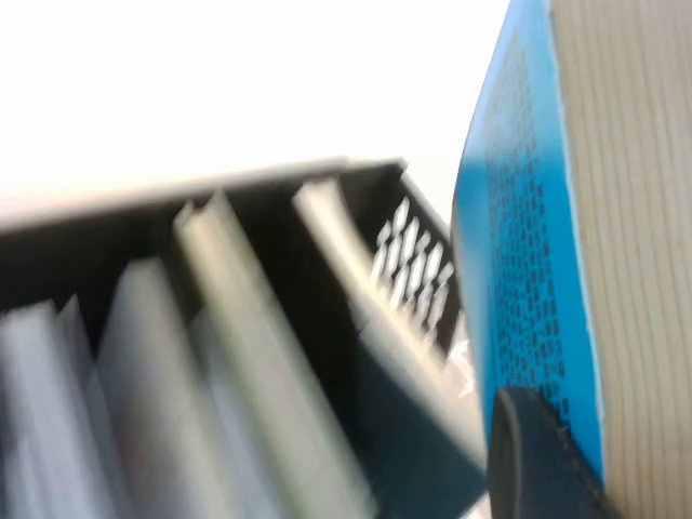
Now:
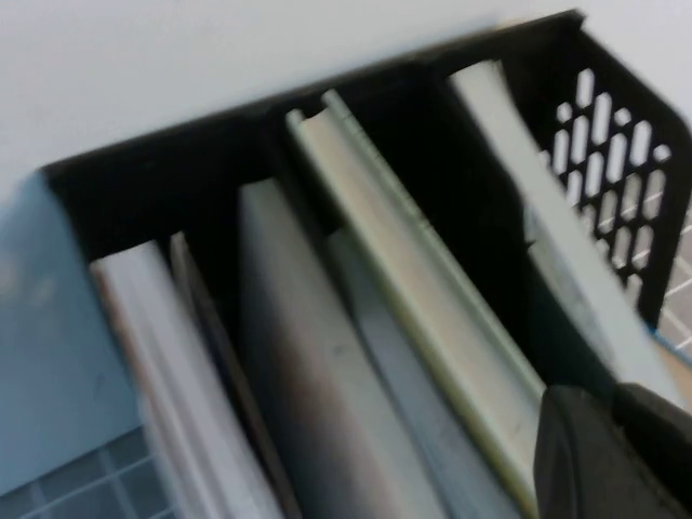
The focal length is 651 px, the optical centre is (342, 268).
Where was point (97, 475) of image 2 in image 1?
out of view
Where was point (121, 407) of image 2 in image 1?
out of view
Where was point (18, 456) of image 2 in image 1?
out of view
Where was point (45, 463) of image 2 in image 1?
out of view
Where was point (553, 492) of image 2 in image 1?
on the gripper
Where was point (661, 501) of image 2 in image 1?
on the gripper
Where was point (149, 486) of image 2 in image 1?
out of view
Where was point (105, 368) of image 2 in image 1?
out of view
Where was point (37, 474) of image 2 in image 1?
out of view
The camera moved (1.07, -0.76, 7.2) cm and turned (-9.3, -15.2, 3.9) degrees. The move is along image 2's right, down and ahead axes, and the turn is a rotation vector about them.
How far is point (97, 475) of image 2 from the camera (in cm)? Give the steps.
Same point in image 1: out of view, so can't triangulate
Estimated depth ~ 47.5 cm
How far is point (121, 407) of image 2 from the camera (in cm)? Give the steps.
Same point in image 1: out of view, so can't triangulate
Estimated depth ~ 47.7 cm
